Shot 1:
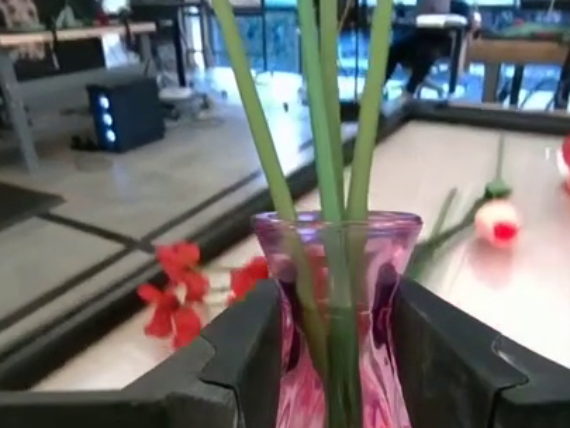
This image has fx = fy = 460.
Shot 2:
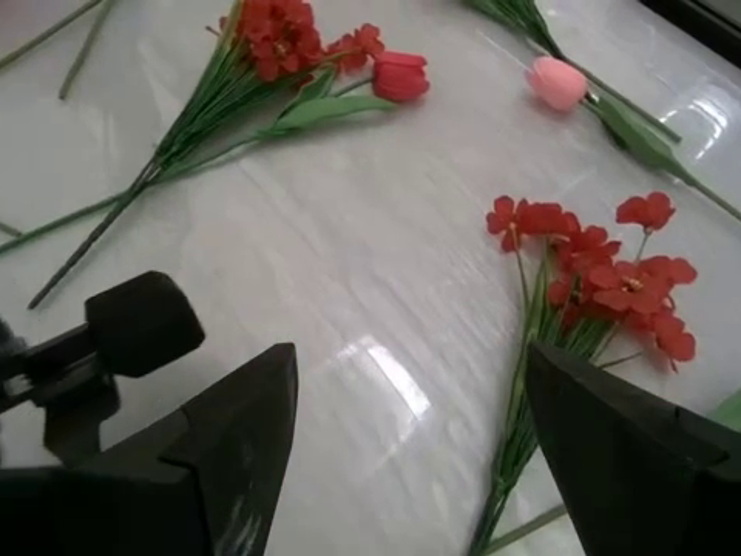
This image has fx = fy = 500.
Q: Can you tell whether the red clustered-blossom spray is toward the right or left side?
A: right
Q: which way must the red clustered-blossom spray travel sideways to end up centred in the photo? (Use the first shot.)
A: right
